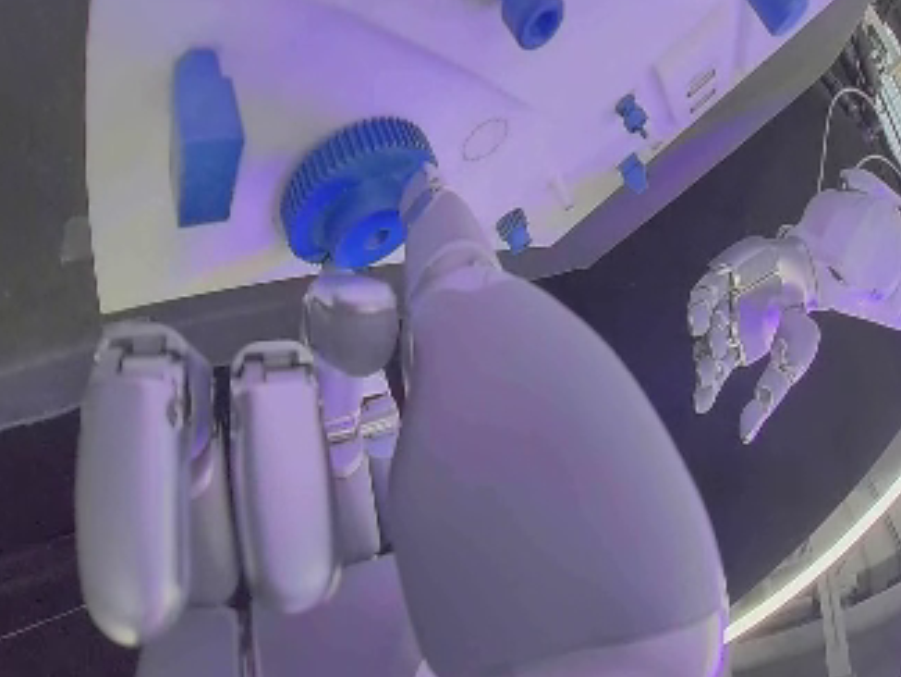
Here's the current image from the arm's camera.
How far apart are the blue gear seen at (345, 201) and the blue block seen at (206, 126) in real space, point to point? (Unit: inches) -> 2.5 in.
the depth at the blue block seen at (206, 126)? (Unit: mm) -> 56 mm.
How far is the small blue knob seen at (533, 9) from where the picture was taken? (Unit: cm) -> 7.3 cm.
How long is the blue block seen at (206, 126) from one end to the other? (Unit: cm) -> 3.0 cm.
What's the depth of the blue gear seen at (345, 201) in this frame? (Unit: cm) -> 11.8 cm.
